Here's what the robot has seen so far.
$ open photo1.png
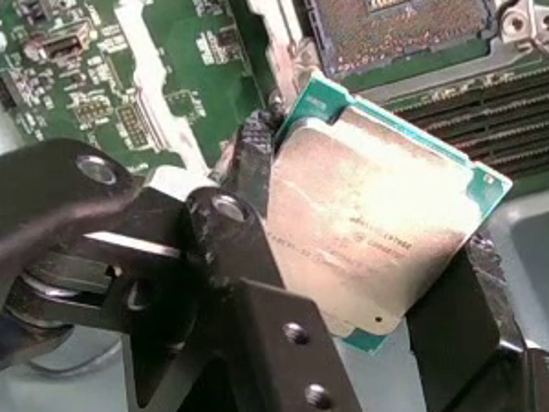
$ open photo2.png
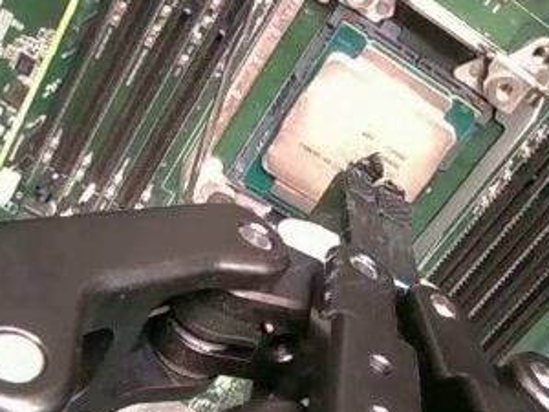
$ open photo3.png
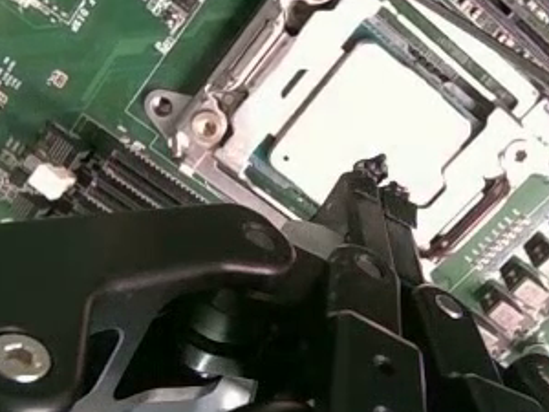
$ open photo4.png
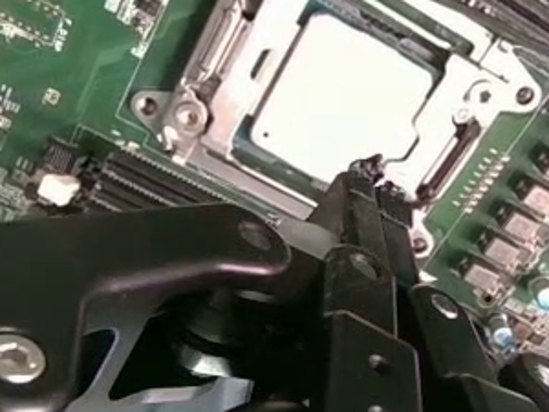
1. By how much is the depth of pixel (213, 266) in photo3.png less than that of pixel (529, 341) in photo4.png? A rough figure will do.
14 cm
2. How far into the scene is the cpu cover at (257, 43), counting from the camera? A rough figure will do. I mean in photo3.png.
roughly 18 cm
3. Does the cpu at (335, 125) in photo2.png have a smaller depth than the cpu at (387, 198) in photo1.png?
no
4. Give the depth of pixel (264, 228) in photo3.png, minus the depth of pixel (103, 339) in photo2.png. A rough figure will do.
2 cm
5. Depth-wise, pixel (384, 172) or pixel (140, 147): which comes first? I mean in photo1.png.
pixel (384, 172)
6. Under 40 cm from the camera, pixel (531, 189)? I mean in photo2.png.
yes
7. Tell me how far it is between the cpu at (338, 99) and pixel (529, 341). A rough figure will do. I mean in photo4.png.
roughly 11 cm
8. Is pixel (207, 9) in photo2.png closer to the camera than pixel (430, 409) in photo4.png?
no
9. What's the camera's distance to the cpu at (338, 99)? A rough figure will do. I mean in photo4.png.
roughly 20 cm
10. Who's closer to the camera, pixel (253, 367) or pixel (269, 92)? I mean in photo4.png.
pixel (253, 367)
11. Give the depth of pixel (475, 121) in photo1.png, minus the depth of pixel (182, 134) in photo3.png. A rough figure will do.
6 cm
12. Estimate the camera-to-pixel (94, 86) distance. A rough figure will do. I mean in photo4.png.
roughly 21 cm
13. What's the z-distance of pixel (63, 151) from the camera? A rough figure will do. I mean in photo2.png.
roughly 21 cm
